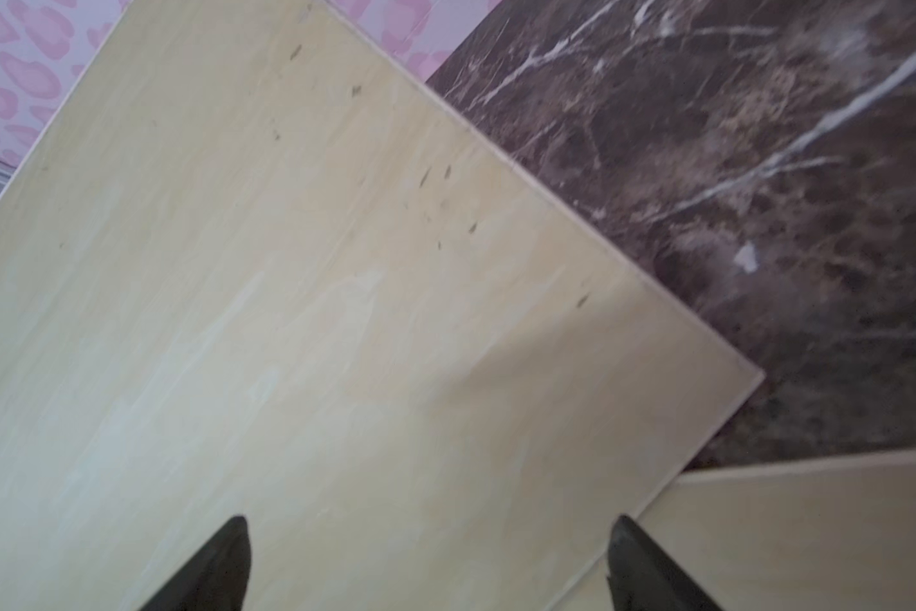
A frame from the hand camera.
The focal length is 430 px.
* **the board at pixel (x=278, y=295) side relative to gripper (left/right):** Left.
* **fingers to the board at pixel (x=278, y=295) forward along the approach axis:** 0.095 meters.
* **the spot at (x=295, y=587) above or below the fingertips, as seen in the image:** Below.
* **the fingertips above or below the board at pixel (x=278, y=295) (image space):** Below.
